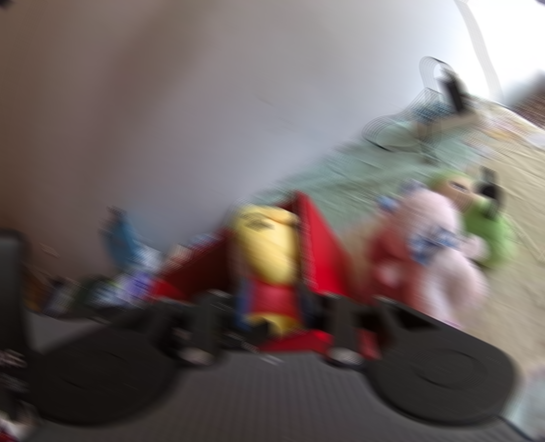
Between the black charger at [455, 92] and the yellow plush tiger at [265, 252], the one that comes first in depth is the yellow plush tiger.
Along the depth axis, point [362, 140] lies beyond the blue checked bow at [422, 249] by 0.406 meters.
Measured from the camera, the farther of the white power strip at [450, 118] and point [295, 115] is point [295, 115].
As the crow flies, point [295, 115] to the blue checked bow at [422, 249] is 0.519 meters.
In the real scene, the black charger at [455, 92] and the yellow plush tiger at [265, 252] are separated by 0.437 meters, point to point.
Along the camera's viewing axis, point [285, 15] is 0.450 meters out.
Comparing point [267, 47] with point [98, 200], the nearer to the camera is point [267, 47].
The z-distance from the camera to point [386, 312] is 0.077 meters.
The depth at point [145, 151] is 0.720 meters.
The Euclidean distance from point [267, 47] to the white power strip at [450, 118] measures 0.436 meters.
